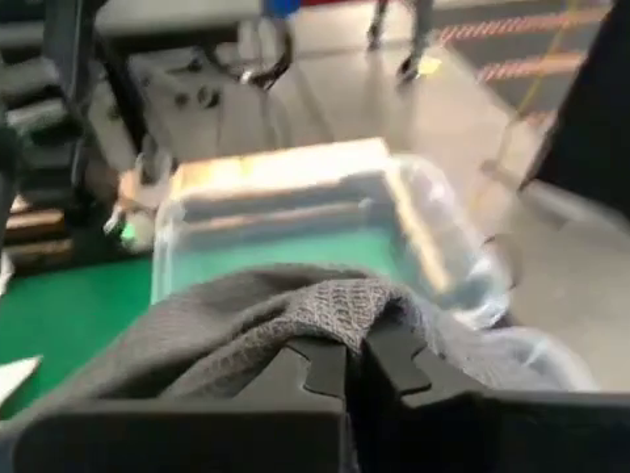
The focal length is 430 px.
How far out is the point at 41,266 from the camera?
1.704ft

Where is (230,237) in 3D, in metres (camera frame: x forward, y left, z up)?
(0.544, 0.109, -0.001)

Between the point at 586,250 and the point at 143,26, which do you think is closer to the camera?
the point at 143,26

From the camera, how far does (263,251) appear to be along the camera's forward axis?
536 mm

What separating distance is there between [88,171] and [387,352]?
1.493ft

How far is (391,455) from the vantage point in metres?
0.065

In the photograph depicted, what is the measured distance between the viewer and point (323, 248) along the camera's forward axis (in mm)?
536

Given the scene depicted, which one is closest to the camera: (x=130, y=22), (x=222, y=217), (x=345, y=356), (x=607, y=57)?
(x=345, y=356)

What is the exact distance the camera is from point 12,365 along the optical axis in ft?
1.423

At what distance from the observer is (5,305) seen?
48.7 centimetres

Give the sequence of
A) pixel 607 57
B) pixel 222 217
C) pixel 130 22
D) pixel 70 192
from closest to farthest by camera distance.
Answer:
1. pixel 70 192
2. pixel 222 217
3. pixel 130 22
4. pixel 607 57

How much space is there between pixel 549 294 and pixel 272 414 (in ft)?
5.472

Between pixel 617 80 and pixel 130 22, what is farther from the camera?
pixel 617 80

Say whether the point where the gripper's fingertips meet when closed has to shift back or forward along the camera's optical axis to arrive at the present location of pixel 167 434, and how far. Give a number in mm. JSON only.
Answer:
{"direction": "back", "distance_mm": 76}

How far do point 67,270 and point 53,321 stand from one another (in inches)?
2.99

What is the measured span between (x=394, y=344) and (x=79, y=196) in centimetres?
46.5

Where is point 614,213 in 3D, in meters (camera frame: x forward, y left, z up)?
(1.691, -1.172, 0.090)

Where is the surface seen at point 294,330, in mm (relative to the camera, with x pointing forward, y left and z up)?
(81, 4, -18)

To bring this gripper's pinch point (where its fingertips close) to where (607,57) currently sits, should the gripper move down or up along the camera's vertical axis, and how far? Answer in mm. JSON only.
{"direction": "up", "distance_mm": 609}

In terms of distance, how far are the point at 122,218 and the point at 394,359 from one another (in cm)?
52.0

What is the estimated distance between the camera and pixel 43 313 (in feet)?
1.572

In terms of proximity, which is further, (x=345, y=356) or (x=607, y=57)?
(x=607, y=57)

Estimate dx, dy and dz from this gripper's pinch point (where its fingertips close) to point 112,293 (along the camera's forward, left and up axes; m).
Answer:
(0.388, 0.249, -0.049)

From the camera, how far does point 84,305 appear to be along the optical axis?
48.6cm

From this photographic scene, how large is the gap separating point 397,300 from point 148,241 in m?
0.488

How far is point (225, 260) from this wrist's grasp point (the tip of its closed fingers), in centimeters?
43.1

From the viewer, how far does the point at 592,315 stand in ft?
4.649
